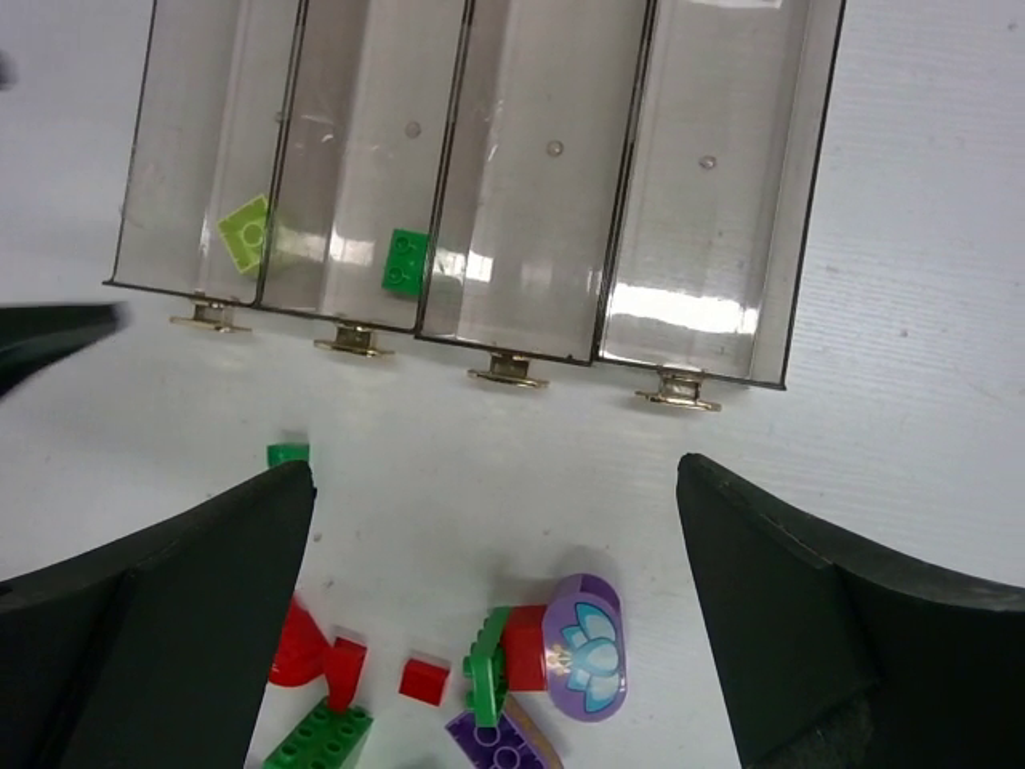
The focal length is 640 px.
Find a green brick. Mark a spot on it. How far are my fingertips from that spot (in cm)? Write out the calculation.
Where the fingertips would meet: pixel (493, 471), depth ~ 14.9 cm
Green brick: pixel (407, 252), depth ~ 32.1 cm
Forward = object depth - fingertip depth = 32.1 - 14.9 = 17.2 cm
Right of the fingertips ~ -4.9 cm
Down from the fingertips ~ -8.8 cm
Distance = sqrt(forward**2 + right**2 + down**2) = sqrt(17.2**2 + (-4.9)**2 + (-8.8)**2) = 19.9 cm
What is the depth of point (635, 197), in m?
0.33
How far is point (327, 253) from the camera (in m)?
0.35
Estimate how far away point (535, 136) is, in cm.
33.3
